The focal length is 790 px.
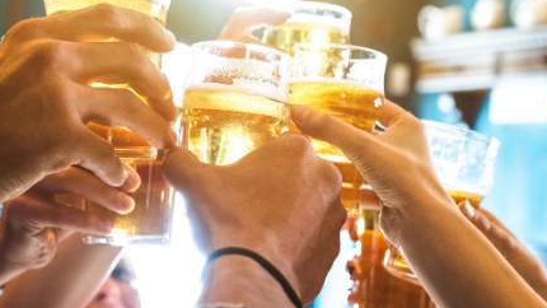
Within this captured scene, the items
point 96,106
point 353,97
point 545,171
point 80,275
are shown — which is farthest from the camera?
point 545,171

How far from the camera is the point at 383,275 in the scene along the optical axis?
1422mm

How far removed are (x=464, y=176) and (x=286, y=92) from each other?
0.41 metres

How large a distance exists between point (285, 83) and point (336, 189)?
0.77 ft

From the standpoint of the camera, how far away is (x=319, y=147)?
121 cm

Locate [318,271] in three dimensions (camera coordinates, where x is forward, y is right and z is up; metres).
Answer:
(0.90, 0.05, -0.13)

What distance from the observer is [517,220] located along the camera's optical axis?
6.52 metres

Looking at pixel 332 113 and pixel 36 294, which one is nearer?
pixel 332 113

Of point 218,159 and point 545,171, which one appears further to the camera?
point 545,171

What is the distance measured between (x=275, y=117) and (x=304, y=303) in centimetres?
32

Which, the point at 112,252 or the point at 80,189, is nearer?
the point at 80,189

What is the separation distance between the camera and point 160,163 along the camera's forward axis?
1173mm

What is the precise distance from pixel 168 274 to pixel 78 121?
4265 millimetres

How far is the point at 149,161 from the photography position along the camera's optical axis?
119cm

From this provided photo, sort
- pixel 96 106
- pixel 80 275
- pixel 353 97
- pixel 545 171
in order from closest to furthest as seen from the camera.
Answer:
pixel 96 106
pixel 353 97
pixel 80 275
pixel 545 171

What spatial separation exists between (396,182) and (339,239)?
11 cm

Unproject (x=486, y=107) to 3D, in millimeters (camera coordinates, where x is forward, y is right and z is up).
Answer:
(7039, 1940, 422)

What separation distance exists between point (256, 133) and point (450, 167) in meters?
0.42

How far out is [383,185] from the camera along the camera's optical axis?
3.23 feet

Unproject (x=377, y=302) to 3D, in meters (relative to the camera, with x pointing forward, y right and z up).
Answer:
(1.42, 0.19, -0.27)

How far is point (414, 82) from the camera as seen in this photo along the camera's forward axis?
7.81 m

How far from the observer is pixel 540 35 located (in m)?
6.04

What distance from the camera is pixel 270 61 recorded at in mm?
1092
